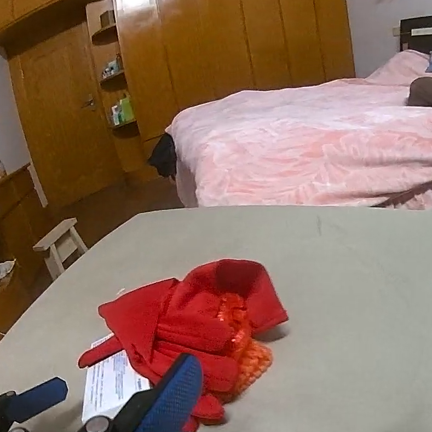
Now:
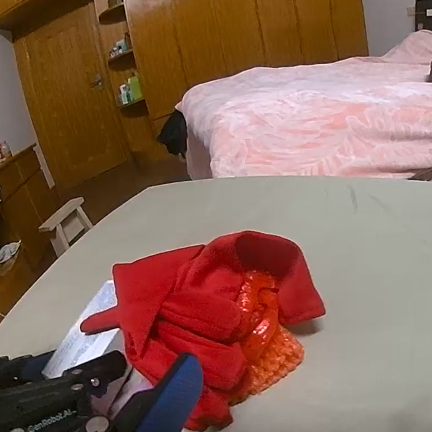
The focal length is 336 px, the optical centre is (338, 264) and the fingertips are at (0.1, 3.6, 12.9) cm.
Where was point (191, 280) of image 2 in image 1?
[178, 303]
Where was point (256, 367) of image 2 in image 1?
[237, 370]
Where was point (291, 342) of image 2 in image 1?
[261, 347]
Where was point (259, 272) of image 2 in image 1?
[231, 294]
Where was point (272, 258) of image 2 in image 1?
[243, 280]
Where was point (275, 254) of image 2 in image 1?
[246, 277]
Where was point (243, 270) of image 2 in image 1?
[220, 293]
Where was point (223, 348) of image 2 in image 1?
[216, 357]
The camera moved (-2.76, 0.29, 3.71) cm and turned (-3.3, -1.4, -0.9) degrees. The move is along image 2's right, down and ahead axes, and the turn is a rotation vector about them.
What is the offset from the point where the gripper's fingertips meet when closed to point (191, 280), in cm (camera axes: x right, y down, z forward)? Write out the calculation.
In image 1: (178, 303)
Lens distortion: too large to triangulate
Depth by eye ~ 18.4 cm
Right of the camera ~ -8.6 cm
Down from the camera ~ 0.9 cm
Offset = (right, down, depth) - fingertips = (-8.6, 0.9, 18.4) - (0.1, 3.6, 12.9) = (-8.7, -2.7, 5.5) cm
If I closed now, would that point be between the fingertips? no
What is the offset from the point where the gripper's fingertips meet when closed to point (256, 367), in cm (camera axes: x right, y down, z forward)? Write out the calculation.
In image 1: (237, 370)
Lens distortion: too large to triangulate
Depth by eye ~ 17.8 cm
Right of the camera ~ -4.6 cm
Down from the camera ~ 5.7 cm
Offset = (right, down, depth) - fingertips = (-4.6, 5.7, 17.8) - (0.1, 3.6, 12.9) = (-4.7, 2.1, 4.9) cm
If I closed now, would that point be between the fingertips? no
